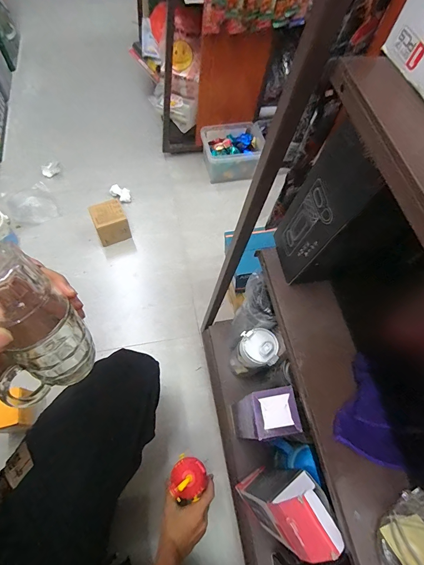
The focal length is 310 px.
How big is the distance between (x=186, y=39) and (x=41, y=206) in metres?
0.693

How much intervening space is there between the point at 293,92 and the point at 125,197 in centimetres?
90.8

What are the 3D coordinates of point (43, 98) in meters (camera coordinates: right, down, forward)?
(-0.714, -0.773, 1.345)

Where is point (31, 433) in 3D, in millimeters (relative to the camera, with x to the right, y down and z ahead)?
(-297, 248, 500)

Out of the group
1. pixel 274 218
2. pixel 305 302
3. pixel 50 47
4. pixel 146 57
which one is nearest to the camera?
pixel 305 302

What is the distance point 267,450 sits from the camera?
2.063 ft

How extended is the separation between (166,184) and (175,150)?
141 millimetres

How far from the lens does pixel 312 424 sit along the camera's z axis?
15.68 inches

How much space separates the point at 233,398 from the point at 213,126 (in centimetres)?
94.5

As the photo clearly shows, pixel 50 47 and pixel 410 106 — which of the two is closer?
pixel 410 106

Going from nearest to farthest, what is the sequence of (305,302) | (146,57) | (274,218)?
(305,302)
(274,218)
(146,57)

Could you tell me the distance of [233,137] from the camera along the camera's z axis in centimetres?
119.3

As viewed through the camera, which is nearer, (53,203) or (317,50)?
(317,50)

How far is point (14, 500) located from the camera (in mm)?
422

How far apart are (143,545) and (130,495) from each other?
105 millimetres

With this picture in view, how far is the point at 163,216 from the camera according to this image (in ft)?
3.705

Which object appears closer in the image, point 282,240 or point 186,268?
point 282,240

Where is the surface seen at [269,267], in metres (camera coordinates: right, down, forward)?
(0.089, -0.023, 0.494)

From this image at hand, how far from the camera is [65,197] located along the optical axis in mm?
1087

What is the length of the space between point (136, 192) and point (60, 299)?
0.964 meters

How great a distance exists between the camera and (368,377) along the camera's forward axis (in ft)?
1.350

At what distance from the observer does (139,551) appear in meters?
0.656

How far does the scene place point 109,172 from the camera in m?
1.185
